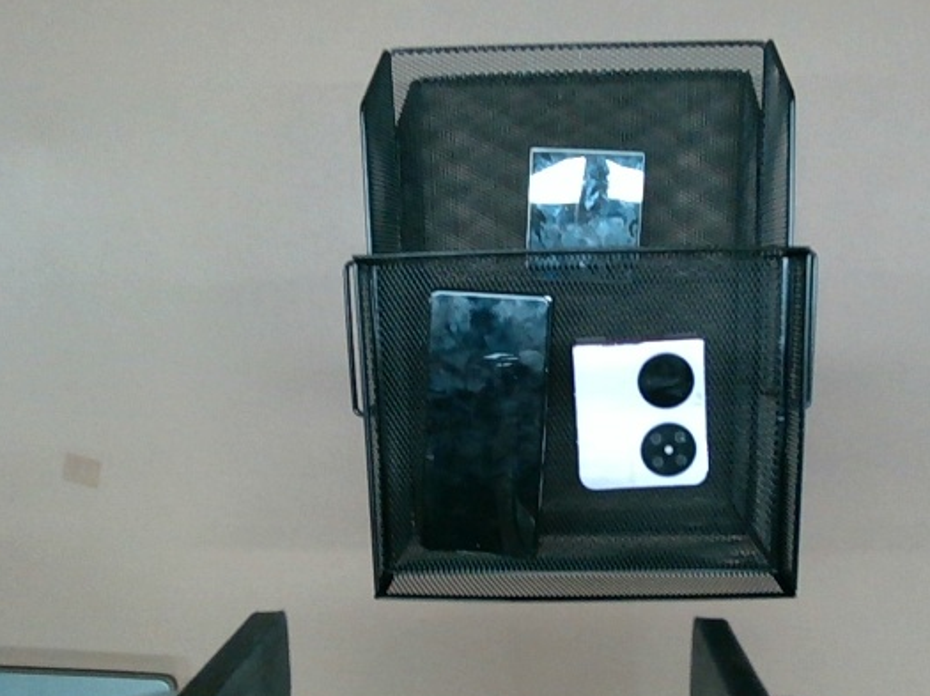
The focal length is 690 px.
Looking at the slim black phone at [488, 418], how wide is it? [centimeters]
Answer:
About 7.1 cm.
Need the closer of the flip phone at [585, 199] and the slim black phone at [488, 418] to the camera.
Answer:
The slim black phone.
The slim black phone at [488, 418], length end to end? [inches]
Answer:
About 6.2 in.
